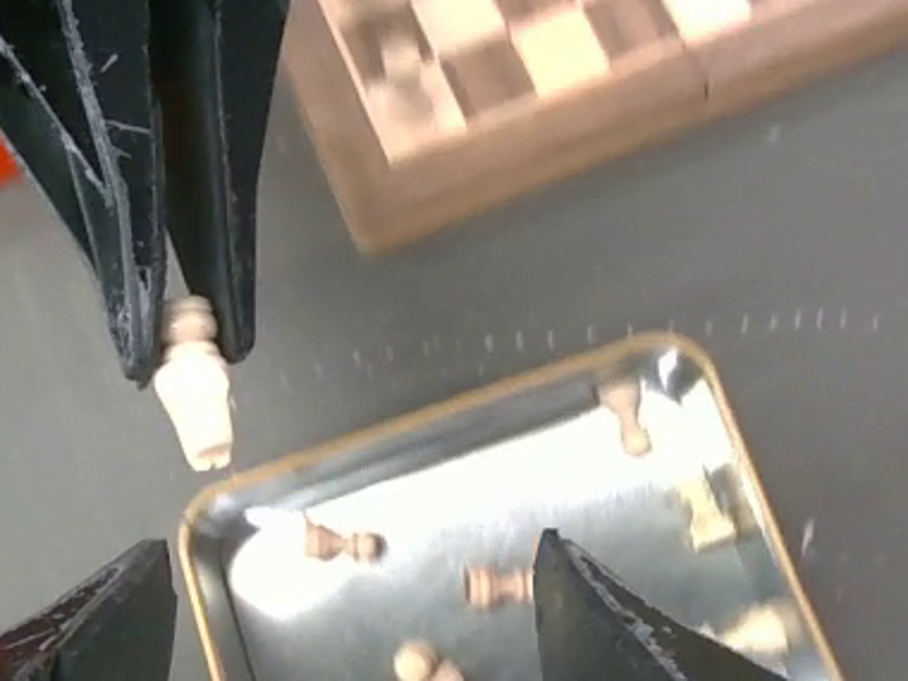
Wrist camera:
[INFO] the metal tin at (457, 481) along-axis offset from fingertips: 0.134 meters
[INFO] end effector lateral offset to the chessboard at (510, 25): Right by 0.055 meters
[INFO] forward TCP travel left to the chessboard: 0.276 meters
[INFO] lateral correction for the metal tin: Right by 0.033 meters
